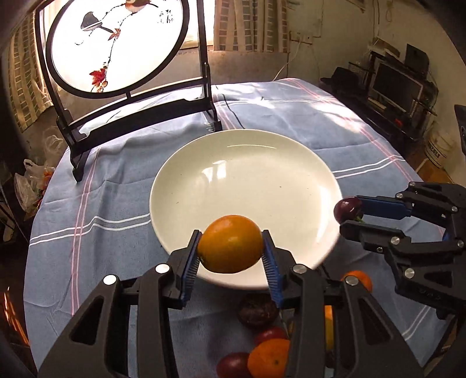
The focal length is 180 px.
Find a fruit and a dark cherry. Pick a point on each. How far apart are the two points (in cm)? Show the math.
Fruit: at (230, 246), depth ~ 9.4 cm
Dark cherry: at (348, 209), depth ~ 11.7 cm
Gap in the image plane ~ 9.3 cm
Depth gap = 11.7 - 9.4 = 2.3 cm
Distance = sqrt(gap in the image plane**2 + depth gap**2) = sqrt(9.3**2 + 2.3**2) = 9.6 cm
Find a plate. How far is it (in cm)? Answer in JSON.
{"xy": [262, 176], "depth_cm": 27.0}
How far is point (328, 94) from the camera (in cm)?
49.6
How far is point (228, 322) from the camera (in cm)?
14.7
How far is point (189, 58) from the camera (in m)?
0.785
